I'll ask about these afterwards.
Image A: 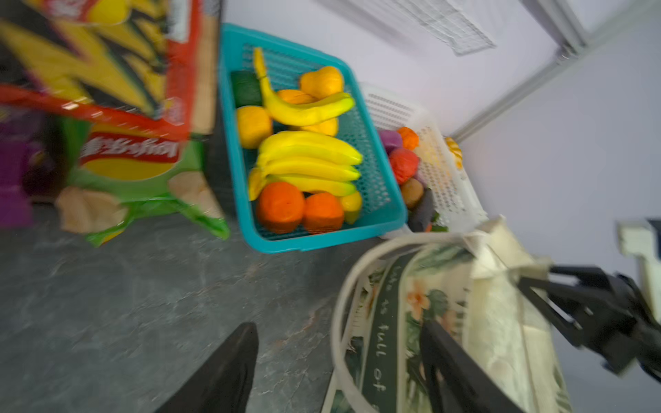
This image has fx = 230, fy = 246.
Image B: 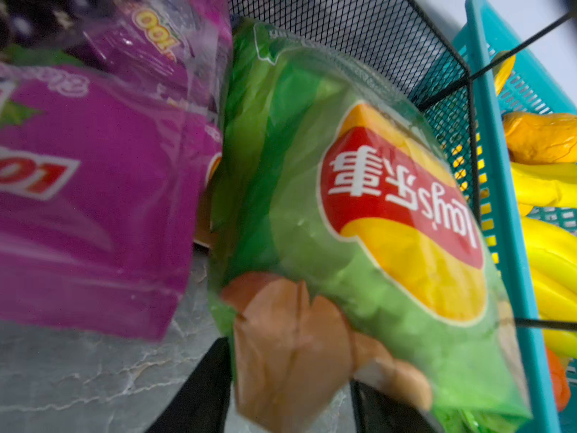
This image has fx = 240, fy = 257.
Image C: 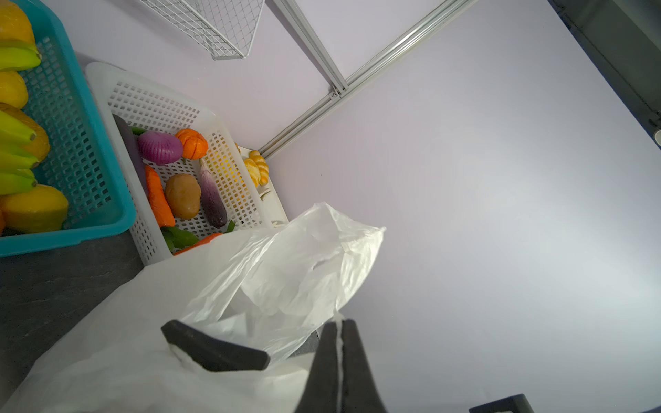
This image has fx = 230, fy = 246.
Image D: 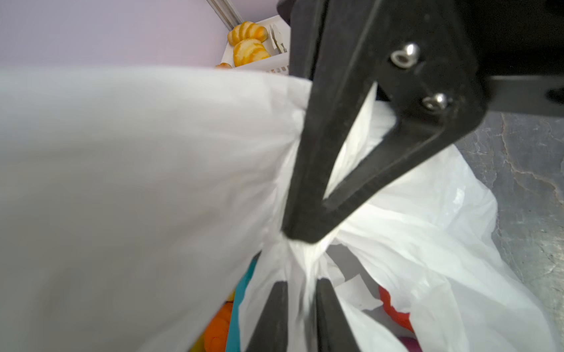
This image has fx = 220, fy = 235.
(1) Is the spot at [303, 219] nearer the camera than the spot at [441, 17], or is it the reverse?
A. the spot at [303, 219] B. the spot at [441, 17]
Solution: B
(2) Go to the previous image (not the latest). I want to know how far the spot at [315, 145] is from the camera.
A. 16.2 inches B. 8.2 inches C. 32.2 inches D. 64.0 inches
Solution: C
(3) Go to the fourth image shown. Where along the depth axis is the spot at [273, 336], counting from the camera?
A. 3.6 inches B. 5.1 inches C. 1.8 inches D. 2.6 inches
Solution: D
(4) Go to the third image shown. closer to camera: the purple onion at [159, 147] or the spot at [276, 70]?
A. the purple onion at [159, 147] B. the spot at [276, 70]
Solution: A
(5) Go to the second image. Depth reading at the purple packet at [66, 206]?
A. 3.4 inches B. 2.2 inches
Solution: B
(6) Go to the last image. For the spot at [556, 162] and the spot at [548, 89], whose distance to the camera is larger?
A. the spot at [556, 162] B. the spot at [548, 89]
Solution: A
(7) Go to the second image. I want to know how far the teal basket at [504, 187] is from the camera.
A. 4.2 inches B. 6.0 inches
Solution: B
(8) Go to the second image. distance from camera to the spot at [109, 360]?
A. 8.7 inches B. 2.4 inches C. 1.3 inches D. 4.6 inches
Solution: D
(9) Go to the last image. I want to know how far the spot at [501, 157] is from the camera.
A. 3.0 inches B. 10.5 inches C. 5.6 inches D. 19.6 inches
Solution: B
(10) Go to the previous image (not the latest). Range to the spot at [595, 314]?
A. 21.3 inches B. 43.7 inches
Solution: A
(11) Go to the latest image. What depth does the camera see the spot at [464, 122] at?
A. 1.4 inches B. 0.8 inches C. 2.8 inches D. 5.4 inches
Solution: C
